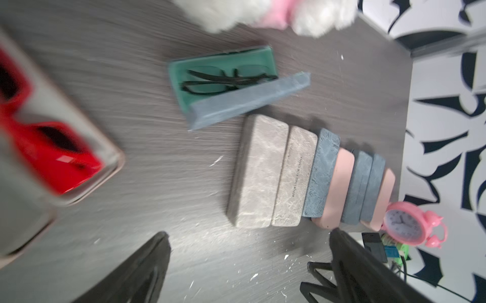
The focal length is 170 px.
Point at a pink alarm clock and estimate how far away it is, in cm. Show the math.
Position in the image: (409, 224)
Edges: (409, 244), (421, 210)
Size in pixels = √((421 - 409)² + (244 - 210)²) = 36 px
Real size ≈ 10.1 cm
Depth = focal length · real size / size in pixels = 170 · 10.1 / 36 = 47.7 cm
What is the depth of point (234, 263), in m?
0.28
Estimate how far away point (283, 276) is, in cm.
33.8
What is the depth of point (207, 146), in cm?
24.4
